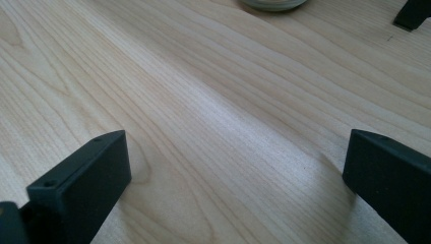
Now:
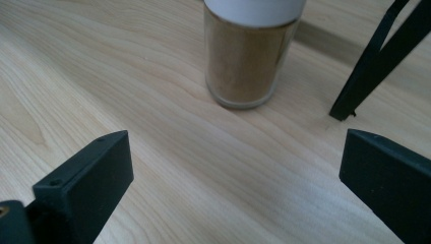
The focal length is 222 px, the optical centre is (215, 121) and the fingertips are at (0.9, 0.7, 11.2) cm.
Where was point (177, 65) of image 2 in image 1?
out of view
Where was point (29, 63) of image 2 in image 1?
out of view
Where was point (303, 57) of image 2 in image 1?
out of view
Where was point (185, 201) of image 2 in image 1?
[194, 114]
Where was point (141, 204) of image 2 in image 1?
[137, 115]
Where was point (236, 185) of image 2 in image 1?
[263, 98]
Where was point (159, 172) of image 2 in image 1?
[160, 80]
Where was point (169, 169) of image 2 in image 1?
[173, 78]
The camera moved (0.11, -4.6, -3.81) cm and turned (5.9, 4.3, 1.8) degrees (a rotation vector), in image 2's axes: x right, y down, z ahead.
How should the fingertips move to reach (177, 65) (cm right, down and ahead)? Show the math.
Same point in image 1: out of view, so can't triangulate
Depth: about 21.8 cm
Right of the camera = (x - centre x) * depth / focal length = (177 - 215) * 21.8 / 222 = -3.7 cm
Down from the camera = (y - centre y) * depth / focal length = (65 - 121) * 21.8 / 222 = -5.5 cm
From the fingertips = (right, down, depth) - fingertips = (-3.7, -5.5, 21.8) - (0.9, 0.7, 11.2) = (-4.6, -6.2, 10.6) cm
Is that point where the fingertips would close? no
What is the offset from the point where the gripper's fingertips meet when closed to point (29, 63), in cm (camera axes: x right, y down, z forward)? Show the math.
Same point in image 1: out of view, so can't triangulate
Depth: about 20.9 cm
Right of the camera: about -17.6 cm
Down from the camera: about -5.6 cm
From the fingertips = (right, down, depth) - fingertips = (-17.6, -5.6, 20.9) - (0.9, 0.7, 11.2) = (-18.5, -6.3, 9.7) cm
Is that point where the fingertips would close? no
